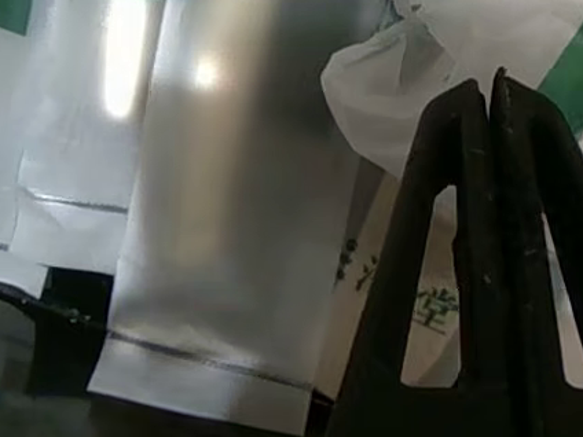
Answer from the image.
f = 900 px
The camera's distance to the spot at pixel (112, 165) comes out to 0.173 m.
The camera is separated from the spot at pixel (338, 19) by 0.155 m.
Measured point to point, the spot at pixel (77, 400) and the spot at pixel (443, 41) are 0.096 m apart.
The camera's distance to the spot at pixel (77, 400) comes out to 0.177 m.
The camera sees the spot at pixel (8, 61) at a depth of 0.170 m.
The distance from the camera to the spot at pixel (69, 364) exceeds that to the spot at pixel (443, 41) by 0.045 m.
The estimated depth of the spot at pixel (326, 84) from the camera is 0.144 m.
